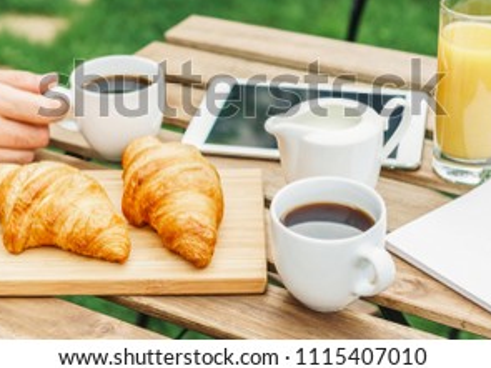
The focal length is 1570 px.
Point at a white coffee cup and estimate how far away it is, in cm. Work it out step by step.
Location: (325, 245)
Endpoints: (303, 179), (353, 300)
Apparent size = √((353 - 303)² + (300 - 179)²) = 131 px
Physical size ≈ 9.3 cm
Distance = focal length · physical size / apparent size = 1570 · 9.3 / 131 = 111.5 cm
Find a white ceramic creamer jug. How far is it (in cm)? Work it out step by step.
Location: (337, 139)
Endpoints: (277, 144), (405, 130)
Apparent size = √((405 - 277)² + (144 - 130)²) = 129 px
Physical size ≈ 10.0 cm
Distance = focal length · physical size / apparent size = 1570 · 10.0 / 129 = 121.7 cm
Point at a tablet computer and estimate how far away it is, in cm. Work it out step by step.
Location: (268, 99)
Endpoints: (193, 117), (425, 119)
Apparent size = √((425 - 193)² + (119 - 117)²) = 232 px
Physical size ≈ 20.5 cm
Distance = focal length · physical size / apparent size = 1570 · 20.5 / 232 = 138.7 cm
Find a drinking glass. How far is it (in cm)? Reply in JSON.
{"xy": [473, 84], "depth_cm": 126.3}
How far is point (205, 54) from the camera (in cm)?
154.9
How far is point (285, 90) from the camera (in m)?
1.43
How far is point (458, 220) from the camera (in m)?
1.22
